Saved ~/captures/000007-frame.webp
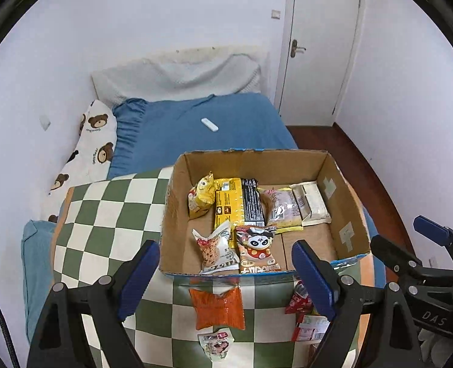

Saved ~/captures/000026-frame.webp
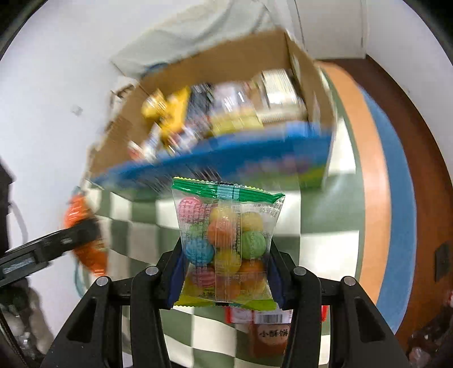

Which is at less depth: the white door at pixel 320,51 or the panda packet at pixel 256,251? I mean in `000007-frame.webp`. the panda packet
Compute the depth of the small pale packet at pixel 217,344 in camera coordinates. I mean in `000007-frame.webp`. 235 millimetres
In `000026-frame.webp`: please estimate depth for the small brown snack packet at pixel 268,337 165 millimetres
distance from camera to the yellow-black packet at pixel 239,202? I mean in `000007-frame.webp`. 365 millimetres
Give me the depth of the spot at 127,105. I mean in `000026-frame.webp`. 292 millimetres
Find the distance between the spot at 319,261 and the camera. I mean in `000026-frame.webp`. 171 millimetres
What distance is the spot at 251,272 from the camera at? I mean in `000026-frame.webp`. 102 millimetres
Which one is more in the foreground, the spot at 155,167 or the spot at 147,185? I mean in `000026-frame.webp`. the spot at 155,167
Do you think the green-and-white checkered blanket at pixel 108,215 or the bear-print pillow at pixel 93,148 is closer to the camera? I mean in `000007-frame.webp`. the green-and-white checkered blanket
